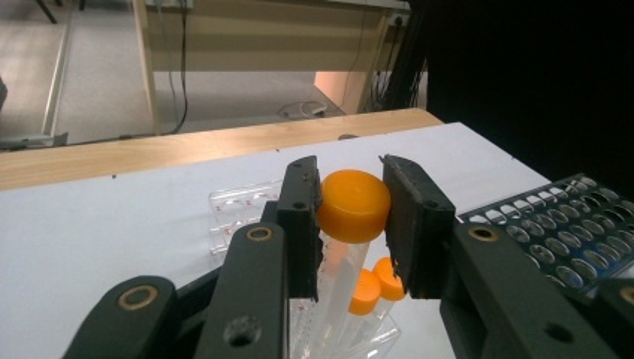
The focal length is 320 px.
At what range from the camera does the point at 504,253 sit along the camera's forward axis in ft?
0.211

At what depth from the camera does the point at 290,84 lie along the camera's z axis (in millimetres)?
2369

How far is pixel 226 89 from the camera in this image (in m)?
2.130

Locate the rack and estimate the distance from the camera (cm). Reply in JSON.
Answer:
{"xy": [238, 210], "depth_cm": 25.3}

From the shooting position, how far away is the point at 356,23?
1.634m

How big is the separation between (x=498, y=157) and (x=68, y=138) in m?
1.732

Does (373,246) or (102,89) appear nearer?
(373,246)

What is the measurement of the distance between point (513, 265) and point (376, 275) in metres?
0.109

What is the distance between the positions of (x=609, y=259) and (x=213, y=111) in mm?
1844

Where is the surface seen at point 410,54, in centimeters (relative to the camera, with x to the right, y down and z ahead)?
(43.5, -56.8, 147.8)

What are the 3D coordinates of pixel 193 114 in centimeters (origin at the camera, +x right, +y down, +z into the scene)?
(-67.7, -35.7, 179.7)

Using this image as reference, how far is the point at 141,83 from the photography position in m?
2.048

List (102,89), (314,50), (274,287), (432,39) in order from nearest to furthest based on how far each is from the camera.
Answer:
1. (274,287)
2. (432,39)
3. (314,50)
4. (102,89)

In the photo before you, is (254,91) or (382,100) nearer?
(382,100)

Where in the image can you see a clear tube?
(353, 205)

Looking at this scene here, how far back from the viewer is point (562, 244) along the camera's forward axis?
0.283 meters

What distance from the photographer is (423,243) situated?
78mm

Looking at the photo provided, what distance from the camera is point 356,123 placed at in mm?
601

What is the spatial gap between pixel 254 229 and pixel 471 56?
1.427m
